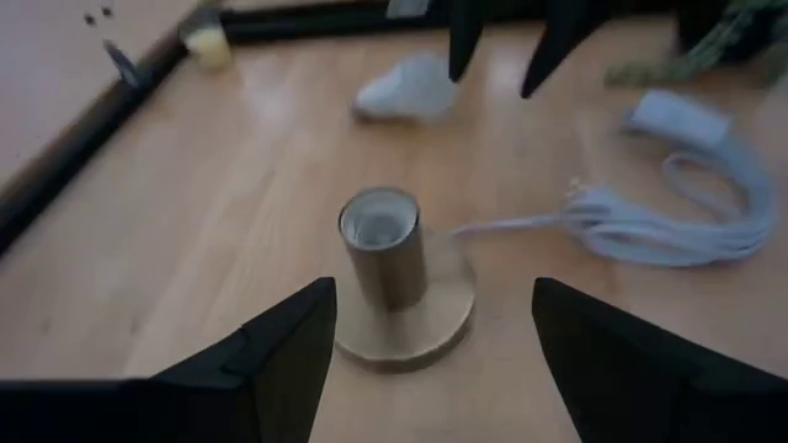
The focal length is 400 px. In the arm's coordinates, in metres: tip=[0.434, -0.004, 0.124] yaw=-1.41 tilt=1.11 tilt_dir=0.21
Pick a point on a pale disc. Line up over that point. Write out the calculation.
Pale disc: pixel (398, 340)
Spot straight below the gripper: (443, 434)
Gap right in the picture ≈ -0.022 m
Gap up in the picture ≈ 0.045 m
Picture right, in the arm's axes = (cos(yaw), sin(yaw)) = (cos(-1.41), sin(-1.41)) = (0.160, -0.987)
Picture up, in the arm's axes = (-sin(yaw), cos(yaw)) = (0.987, 0.160)
Move = gap right × picture right + gap up × picture up = -0.022 × (0.160, -0.987) + 0.045 × (0.987, 0.160) = (0.041, 0.029) m
New position = tip + move = (0.434, -0.004) + (0.041, 0.029) = (0.475, 0.025) m
Length of the move = √(0.041² + 0.029²) = 0.050 m
Lined up before the move (within 0.02 m)? 0.050 ≥ 0.02, so no
